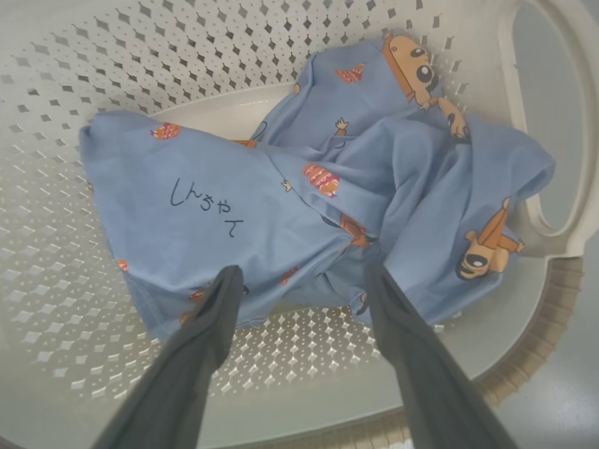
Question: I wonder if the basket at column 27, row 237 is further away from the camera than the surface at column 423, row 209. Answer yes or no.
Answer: Yes

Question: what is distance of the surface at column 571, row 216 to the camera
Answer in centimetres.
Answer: Estimated at 10.1 centimetres.

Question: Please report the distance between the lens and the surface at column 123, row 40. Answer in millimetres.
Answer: Estimated at 165 millimetres.

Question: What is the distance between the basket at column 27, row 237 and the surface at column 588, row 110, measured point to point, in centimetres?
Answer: Close to 26.2 centimetres.

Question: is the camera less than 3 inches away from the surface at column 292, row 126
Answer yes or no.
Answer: No

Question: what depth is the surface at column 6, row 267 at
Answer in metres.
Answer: Looks like 0.164 metres.

